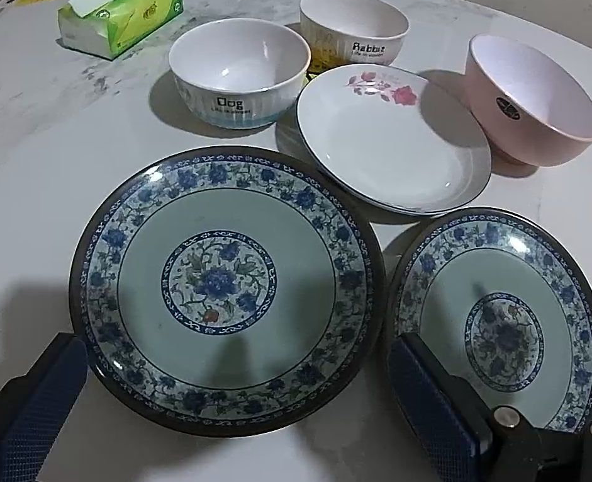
What's the camera's distance to the surface at (71, 292) in centimetres? Reply in plain English. It's about 20.8cm away.
Along the viewing direction, how far away is the surface at (66, 42) in centimetres? Reply in plain English. Roughly 36.8cm from the viewpoint.
How far away from the viewer does the surface at (17, 238) sit in centimetres? Reply in plain English. Close to 24.4cm.
how far away is the surface at (442, 382) from the camera in this shot
(Unit: centimetres) Reply in plain English. Looks like 8.8cm.
What is the distance between the camera and the surface at (344, 407) in centimetres? Reply in plain English. Looks like 21.7cm.
